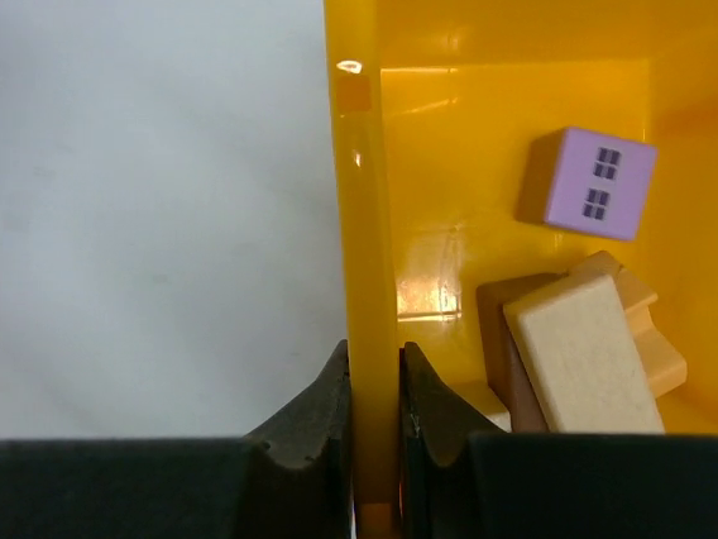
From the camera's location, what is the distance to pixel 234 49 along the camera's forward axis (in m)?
0.259

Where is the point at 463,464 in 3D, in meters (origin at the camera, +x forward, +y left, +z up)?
(0.041, -0.009, -0.016)

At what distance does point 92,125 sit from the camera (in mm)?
282

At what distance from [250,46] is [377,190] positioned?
0.194 metres

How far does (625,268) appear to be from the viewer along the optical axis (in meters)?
0.195

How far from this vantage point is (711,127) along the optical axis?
178mm

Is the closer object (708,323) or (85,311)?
(708,323)

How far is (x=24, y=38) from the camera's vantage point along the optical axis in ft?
0.957

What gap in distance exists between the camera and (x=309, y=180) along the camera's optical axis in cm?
25.0

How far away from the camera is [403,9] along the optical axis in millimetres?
172

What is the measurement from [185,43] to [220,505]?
281mm

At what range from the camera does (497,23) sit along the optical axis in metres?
0.180

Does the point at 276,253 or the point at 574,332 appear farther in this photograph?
the point at 276,253

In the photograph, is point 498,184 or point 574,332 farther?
point 498,184

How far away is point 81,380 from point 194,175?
0.444 ft

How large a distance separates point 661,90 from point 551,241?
74 mm

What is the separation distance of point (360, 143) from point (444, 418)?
0.055 meters

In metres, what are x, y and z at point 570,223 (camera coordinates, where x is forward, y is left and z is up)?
(0.182, -0.079, 0.017)

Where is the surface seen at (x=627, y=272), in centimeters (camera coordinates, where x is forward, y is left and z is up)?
(19.5, -10.9, -0.1)

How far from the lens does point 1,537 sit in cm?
3.1

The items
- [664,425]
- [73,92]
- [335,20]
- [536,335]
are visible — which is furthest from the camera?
[73,92]

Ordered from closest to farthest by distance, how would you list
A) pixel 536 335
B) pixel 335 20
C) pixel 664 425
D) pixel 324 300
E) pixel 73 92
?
pixel 335 20 < pixel 536 335 < pixel 664 425 < pixel 324 300 < pixel 73 92

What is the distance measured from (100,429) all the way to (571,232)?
0.890 feet
